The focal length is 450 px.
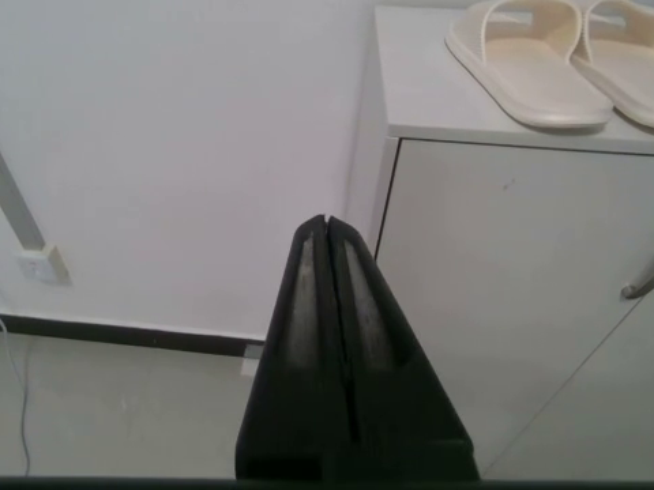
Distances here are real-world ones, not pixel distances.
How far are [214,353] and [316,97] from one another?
490 millimetres

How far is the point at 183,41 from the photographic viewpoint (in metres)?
0.41

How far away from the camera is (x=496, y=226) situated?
269 millimetres

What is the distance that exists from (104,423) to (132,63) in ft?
1.78

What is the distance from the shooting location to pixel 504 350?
0.37 m

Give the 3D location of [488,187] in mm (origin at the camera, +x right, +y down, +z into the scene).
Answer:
(87, -31, 248)

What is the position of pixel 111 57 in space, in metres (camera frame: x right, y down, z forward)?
(-0.210, -0.183, 0.414)

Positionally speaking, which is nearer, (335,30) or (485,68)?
(485,68)

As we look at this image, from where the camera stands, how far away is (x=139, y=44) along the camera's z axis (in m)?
0.41

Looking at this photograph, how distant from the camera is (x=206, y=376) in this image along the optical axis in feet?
2.37

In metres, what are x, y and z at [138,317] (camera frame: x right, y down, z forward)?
(-0.312, 0.120, 0.704)

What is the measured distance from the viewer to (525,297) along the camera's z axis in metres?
0.32

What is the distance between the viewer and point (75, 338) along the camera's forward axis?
2.410 ft

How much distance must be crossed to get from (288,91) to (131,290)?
40.5cm

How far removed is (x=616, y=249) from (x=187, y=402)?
626 mm

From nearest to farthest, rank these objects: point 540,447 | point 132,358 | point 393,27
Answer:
1. point 393,27
2. point 540,447
3. point 132,358

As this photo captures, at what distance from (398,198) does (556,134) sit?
83 mm

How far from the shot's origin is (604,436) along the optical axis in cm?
48.5

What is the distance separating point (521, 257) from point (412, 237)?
73mm

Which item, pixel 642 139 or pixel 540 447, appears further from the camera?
pixel 540 447

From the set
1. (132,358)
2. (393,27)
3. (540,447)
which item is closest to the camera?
(393,27)

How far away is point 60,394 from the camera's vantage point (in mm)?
682

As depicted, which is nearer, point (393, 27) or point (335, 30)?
point (393, 27)
